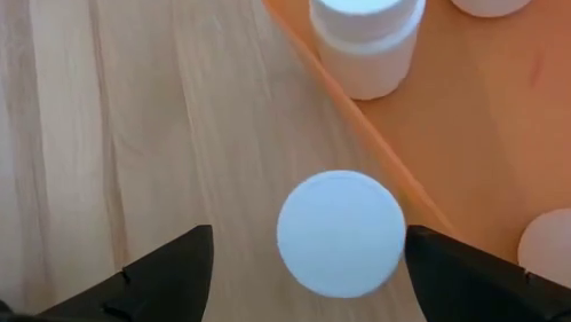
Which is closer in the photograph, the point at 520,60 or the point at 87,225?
the point at 520,60

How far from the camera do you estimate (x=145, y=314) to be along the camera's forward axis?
2.46 inches

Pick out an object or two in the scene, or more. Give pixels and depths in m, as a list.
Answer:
- pill bottle [341, 234]: 0.096 m
- basket [499, 118]: 0.165 m

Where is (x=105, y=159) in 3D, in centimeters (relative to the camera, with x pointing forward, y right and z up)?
(20.2, -10.0, 0.1)

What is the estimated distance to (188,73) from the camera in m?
0.201

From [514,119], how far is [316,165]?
3.47 inches

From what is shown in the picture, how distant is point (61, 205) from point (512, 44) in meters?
0.243

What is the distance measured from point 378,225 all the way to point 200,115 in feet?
0.416

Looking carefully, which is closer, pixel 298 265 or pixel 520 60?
pixel 298 265

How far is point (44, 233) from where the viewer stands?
20.1 cm

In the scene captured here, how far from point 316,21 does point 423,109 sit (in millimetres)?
72

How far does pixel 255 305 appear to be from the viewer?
0.172 meters

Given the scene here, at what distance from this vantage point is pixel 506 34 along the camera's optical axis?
0.561 feet

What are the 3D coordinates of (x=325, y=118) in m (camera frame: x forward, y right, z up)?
(0.181, 0.019, 0.020)

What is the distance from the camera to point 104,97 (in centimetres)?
20.9

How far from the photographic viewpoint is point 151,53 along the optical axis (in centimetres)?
20.8

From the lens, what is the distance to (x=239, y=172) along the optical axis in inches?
7.29

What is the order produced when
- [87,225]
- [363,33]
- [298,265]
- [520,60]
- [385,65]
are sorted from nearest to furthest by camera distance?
[298,265] → [363,33] → [385,65] → [520,60] → [87,225]
